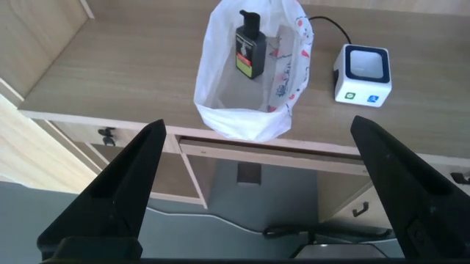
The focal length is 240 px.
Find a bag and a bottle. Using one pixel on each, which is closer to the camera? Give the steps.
Bag: at (232, 96), depth ≈ 50.2 cm
Bottle: at (250, 37), depth ≈ 45.5 cm
Depths: 45.5 < 50.2
Answer: bottle
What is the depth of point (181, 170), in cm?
102.9
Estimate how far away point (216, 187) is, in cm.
113.1
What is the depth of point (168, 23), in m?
0.65
